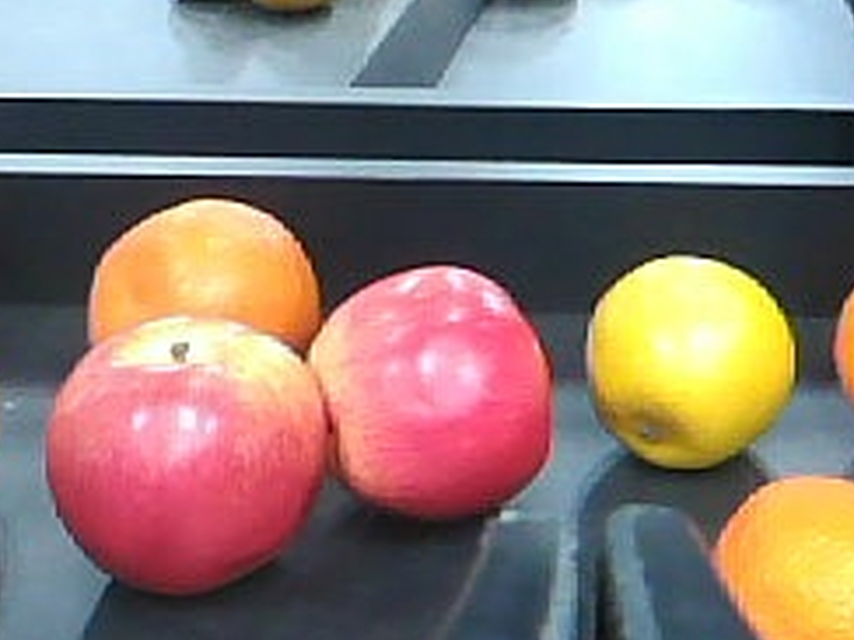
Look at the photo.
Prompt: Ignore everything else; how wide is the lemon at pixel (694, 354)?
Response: That'd be about 7.9 centimeters.

